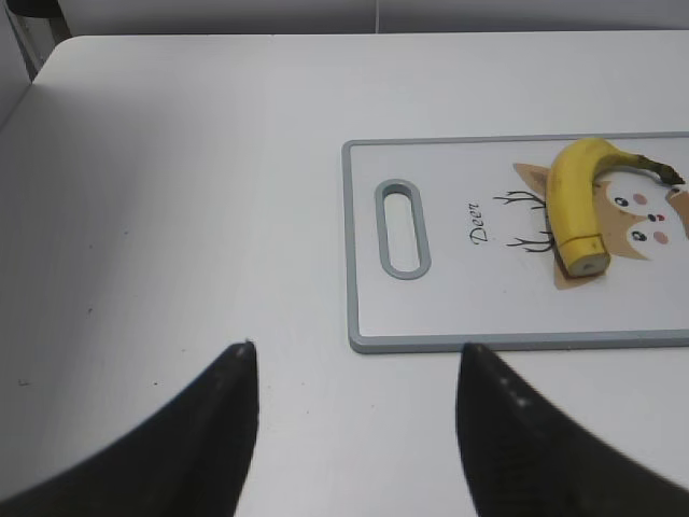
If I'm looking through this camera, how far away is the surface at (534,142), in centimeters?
52 cm
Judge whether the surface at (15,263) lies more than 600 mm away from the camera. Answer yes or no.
no
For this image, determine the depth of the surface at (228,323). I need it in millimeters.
392 mm
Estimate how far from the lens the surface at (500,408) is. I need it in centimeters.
9 cm
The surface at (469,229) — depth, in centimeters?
45 cm
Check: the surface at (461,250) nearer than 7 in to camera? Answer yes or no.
no
